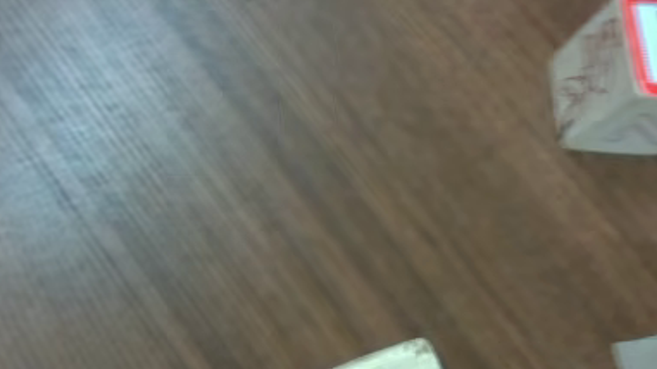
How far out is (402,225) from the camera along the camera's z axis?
14.4 centimetres

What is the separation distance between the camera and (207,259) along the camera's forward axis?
131 mm

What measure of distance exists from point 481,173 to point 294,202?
52mm

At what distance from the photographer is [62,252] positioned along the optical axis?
0.410 ft

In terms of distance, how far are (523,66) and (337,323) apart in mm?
94

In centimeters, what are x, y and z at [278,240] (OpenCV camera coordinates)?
(-1.3, 1.4, 13.6)

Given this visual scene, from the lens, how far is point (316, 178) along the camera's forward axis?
0.14 m

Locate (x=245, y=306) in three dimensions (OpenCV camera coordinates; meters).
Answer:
(-0.020, 0.029, 0.129)

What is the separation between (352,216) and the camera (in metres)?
0.14

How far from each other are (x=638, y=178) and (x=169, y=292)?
13.1 cm

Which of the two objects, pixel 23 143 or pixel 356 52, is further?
pixel 356 52

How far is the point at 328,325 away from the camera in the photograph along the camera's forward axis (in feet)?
0.43

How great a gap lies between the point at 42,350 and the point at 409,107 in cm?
11.1

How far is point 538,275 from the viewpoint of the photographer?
5.79 inches

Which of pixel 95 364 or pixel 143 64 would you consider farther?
pixel 143 64

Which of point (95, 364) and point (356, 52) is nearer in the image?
point (95, 364)

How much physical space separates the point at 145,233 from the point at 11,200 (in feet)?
0.11

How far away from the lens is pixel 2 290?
11.9 centimetres

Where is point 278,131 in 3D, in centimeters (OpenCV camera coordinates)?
(-1.3, -1.4, 14.7)

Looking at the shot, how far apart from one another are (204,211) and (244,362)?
1.48 inches

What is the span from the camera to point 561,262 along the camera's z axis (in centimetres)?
15.0
